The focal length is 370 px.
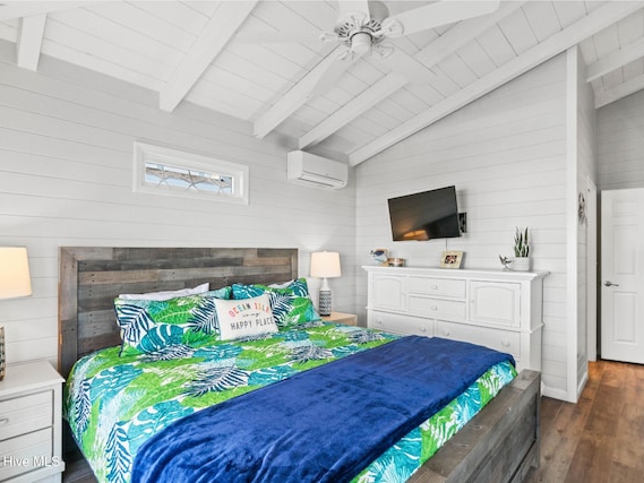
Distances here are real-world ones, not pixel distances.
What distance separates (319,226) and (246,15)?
8.12 feet

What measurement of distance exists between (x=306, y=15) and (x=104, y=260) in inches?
88.7

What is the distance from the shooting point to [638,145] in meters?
4.48

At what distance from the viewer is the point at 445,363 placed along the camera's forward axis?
1.99 m

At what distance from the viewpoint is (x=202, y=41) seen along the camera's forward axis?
8.38 ft

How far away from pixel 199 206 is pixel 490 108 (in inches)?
122

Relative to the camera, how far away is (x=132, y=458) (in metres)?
1.30

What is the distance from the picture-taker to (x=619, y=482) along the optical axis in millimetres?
2121

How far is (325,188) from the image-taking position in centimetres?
445

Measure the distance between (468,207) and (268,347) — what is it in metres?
2.70

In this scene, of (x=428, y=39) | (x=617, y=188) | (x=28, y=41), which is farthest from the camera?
(x=617, y=188)

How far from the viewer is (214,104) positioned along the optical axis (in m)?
3.30

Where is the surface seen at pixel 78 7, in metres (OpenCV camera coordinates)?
(-1.35, -1.30, 2.04)

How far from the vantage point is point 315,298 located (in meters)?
4.37

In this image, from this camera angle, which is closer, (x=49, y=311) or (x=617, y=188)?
(x=49, y=311)

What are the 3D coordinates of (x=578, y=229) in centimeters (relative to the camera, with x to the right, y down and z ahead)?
(239, -12, 344)

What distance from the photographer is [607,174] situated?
4686mm

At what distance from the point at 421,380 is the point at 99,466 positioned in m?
1.47

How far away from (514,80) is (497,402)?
3.22m

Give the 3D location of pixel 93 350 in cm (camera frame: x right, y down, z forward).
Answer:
(-159, 76, 256)

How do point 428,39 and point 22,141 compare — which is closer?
point 22,141

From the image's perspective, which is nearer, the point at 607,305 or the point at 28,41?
the point at 28,41

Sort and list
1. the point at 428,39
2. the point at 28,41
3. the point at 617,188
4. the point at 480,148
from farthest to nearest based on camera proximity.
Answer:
the point at 617,188
the point at 480,148
the point at 428,39
the point at 28,41
